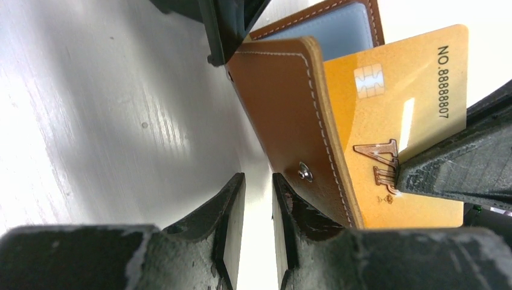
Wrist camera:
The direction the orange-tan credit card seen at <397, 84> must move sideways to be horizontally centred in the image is left.
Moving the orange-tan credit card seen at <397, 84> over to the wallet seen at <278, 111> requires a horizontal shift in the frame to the left.
